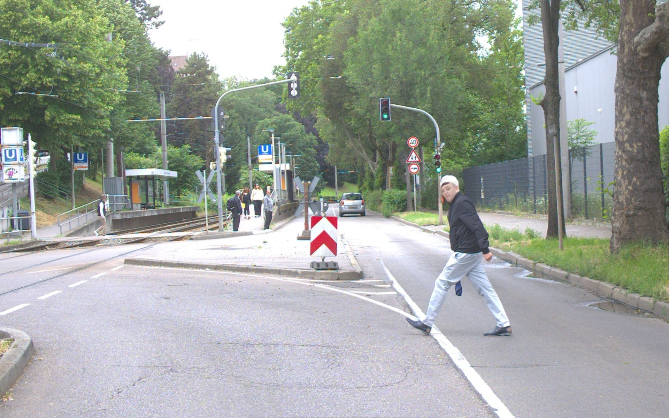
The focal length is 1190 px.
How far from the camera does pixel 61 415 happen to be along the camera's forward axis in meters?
8.17

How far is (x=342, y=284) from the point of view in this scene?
20.2 meters

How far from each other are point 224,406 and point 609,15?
65.5 feet

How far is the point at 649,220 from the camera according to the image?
19073mm

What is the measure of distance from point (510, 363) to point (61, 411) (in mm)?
4445

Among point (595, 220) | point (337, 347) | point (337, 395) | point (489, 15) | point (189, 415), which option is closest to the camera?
point (189, 415)

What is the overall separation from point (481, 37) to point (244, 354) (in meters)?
63.0

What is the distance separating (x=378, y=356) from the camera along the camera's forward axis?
37.0 ft

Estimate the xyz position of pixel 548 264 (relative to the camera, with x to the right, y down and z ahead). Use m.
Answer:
(4.37, 1.19, 24.06)

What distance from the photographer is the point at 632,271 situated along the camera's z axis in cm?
1803

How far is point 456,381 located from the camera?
386 inches

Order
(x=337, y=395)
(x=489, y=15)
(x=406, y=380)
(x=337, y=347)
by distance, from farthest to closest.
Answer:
(x=489, y=15)
(x=337, y=347)
(x=406, y=380)
(x=337, y=395)

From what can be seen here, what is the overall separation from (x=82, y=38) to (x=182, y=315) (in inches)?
1761

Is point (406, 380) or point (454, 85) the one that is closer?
point (406, 380)

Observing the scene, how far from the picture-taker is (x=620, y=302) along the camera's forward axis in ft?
57.4

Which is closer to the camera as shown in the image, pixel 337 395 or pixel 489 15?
pixel 337 395

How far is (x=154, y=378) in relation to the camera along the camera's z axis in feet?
32.3

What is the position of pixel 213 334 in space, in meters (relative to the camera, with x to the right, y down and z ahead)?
(-1.27, 1.38, 12.76)

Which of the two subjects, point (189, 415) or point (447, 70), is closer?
point (189, 415)

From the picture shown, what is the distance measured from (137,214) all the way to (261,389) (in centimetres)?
5712

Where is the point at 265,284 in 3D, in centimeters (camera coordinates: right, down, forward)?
(-110, 132, 1984)

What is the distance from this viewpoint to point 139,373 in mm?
9972

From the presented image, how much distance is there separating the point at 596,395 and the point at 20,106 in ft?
174
